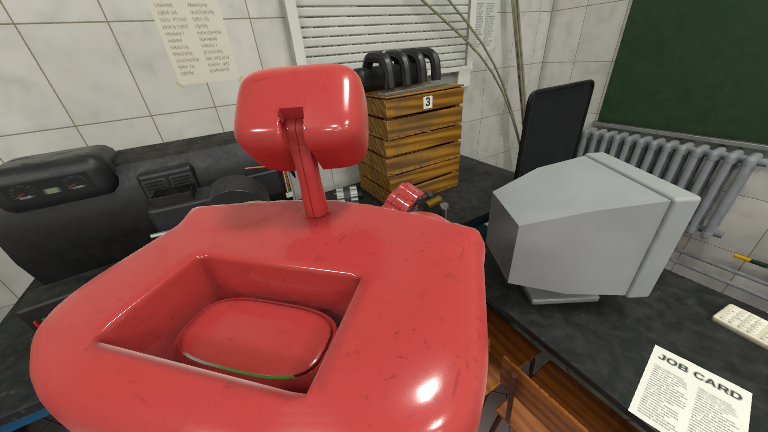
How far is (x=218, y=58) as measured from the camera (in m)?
1.381

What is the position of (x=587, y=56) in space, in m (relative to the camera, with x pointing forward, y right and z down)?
(2.212, 1.584, -1.242)

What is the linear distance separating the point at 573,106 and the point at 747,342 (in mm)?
1152

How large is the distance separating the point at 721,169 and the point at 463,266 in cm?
230.3

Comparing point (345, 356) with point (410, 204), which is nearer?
point (345, 356)

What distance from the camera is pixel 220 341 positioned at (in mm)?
341

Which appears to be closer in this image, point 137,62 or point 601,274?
point 601,274

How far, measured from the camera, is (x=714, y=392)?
80.6cm

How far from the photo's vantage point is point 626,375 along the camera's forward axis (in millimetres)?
864

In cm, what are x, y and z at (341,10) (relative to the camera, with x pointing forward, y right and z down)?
(153.1, -22.9, -110.7)

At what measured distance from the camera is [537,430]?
1022mm

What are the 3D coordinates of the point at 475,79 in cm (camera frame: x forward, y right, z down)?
(221.7, 71.4, -106.5)

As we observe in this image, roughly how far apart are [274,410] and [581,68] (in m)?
2.956

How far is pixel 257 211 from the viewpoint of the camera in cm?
50.7

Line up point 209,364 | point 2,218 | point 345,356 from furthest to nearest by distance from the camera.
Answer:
point 2,218 → point 209,364 → point 345,356

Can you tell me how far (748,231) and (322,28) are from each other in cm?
283.0

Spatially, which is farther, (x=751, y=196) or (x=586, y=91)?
(x=751, y=196)

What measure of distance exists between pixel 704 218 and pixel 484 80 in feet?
5.746

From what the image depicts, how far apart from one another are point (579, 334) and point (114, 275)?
1.257 m

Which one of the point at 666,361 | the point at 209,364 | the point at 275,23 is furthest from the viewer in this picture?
the point at 275,23

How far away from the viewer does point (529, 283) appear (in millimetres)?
1031

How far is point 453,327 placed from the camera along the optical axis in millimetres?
278

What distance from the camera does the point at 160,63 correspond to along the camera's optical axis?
1286 millimetres
